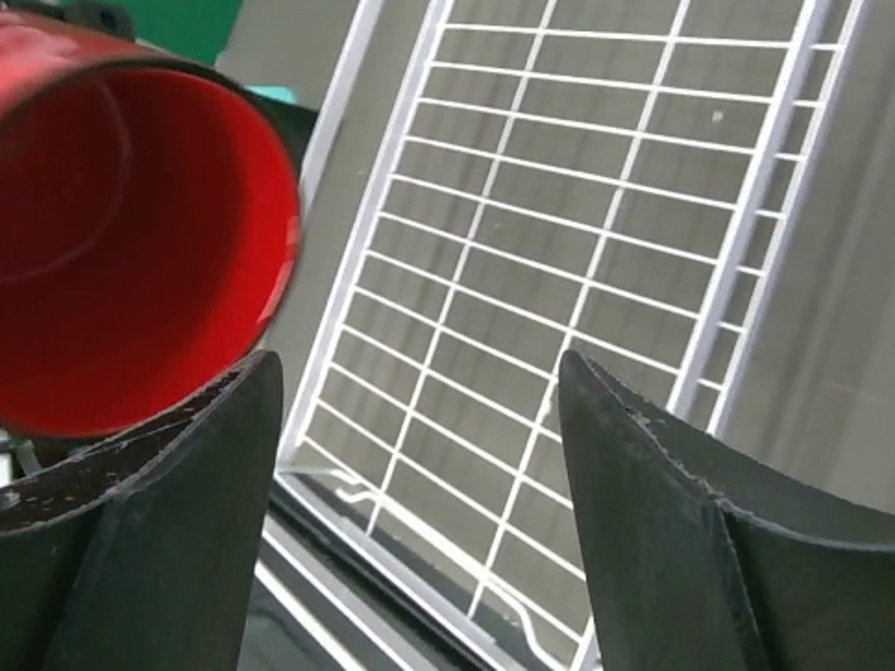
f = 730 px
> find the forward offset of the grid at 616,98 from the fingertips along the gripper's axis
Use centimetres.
~27.6 centimetres.
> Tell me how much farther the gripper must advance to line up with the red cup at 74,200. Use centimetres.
~7.1 centimetres.
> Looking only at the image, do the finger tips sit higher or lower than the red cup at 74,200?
Lower.
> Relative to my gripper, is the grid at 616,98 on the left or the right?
Right.
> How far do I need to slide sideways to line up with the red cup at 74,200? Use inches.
Left: 4.1 inches.
